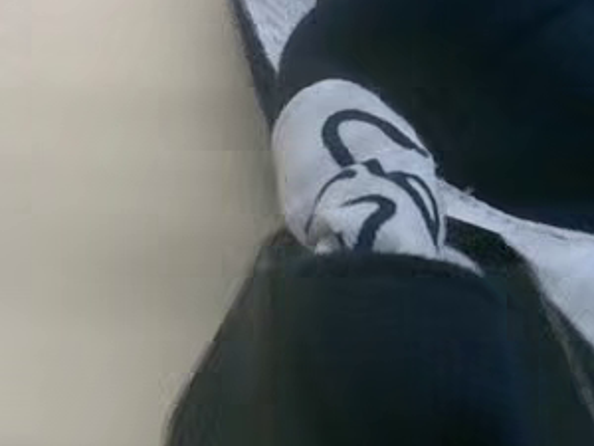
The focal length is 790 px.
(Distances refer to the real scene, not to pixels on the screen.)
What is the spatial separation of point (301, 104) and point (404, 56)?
0.054ft

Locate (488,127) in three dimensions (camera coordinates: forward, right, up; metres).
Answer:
(0.102, 0.025, 0.013)

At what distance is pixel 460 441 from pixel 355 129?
0.040m

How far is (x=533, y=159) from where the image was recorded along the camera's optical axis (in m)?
0.103

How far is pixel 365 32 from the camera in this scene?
0.330 ft

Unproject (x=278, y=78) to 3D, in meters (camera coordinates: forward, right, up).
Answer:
(0.103, -0.002, 0.019)

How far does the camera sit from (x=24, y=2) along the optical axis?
153 millimetres

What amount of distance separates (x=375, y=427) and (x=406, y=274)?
0.014 meters

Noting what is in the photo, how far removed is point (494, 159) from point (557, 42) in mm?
17

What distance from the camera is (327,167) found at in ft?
0.278

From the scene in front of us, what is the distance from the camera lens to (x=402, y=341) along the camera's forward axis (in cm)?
6.2

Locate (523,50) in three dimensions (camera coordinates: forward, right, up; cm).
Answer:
(10.0, 2.9, 2.2)

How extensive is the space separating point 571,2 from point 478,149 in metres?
0.023

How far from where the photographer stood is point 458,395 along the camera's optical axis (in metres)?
0.059

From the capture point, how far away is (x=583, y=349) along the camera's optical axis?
0.227ft

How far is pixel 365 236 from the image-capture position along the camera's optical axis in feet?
0.251

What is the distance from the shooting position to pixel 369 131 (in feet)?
0.289
